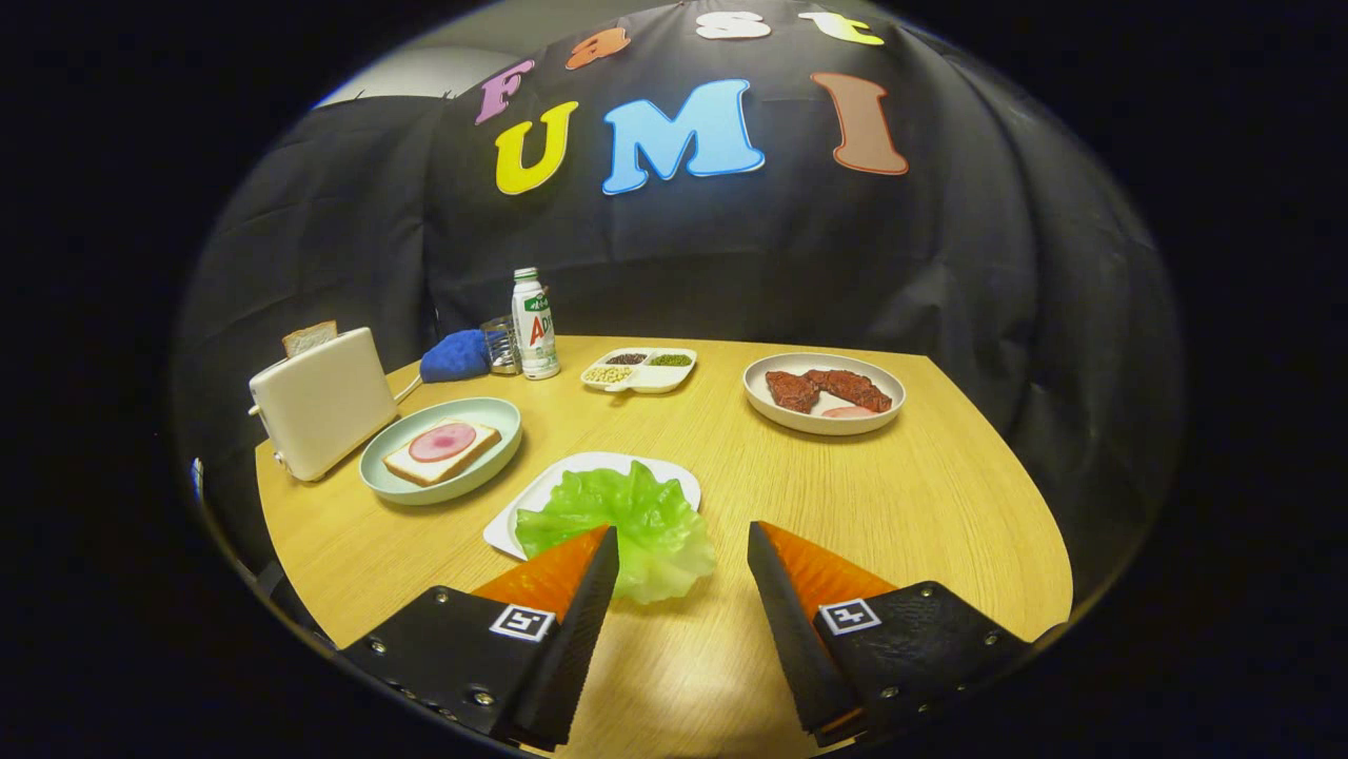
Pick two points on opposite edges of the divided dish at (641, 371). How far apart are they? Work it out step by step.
Actual size: about 16.9 cm
Opposite edges: (586, 370), (693, 370)
Apparent size = 693 - 586 = 107 px
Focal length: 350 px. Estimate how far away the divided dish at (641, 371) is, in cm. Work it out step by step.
Depth = focal length * actual size / apparent size = 350 * 16.9 / 107 = 55.3 cm
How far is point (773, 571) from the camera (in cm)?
10.1
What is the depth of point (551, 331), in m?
0.535
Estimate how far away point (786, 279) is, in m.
0.602
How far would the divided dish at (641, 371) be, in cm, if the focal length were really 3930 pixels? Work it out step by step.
Depth = focal length * actual size / apparent size = 3930 * 16.9 / 107 = 620.7 cm
